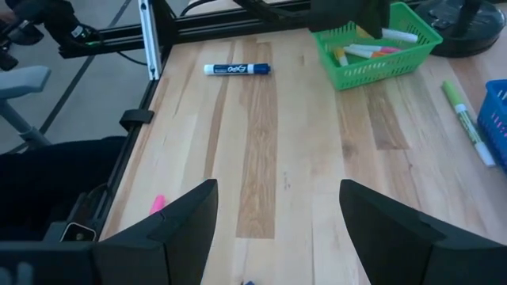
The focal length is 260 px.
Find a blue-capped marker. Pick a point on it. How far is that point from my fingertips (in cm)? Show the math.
Where the fingertips would meet: pixel (278, 187), depth: about 10.9 cm
Blue-capped marker: pixel (237, 69), depth: about 44.8 cm
Ahead = object depth - fingertip depth = 44.8 - 10.9 = 33.9 cm
Right of the fingertips: about -4.0 cm
Down from the fingertips: about -14.8 cm
Straight-line distance = sqrt(ahead^2 + right^2 + down^2) = sqrt(33.9^2 + (-4.0)^2 + (-14.8)^2) = 37.2 cm
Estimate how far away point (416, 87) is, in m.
0.374
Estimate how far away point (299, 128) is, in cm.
37.2
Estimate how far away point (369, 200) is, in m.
0.083
